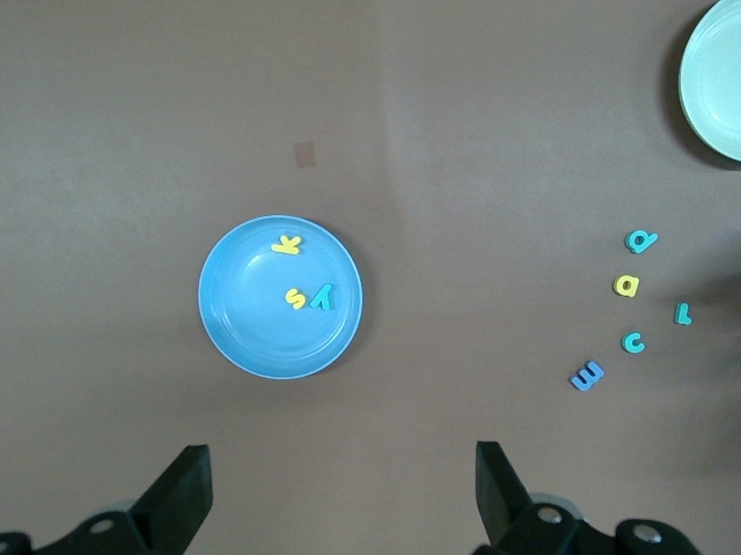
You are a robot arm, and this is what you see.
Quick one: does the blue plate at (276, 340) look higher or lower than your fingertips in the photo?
higher
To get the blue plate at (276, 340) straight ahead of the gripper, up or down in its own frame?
down
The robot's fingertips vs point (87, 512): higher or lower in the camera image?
higher
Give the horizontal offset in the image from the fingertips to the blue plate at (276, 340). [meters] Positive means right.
-0.113
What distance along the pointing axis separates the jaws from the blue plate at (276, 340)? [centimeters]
39.5
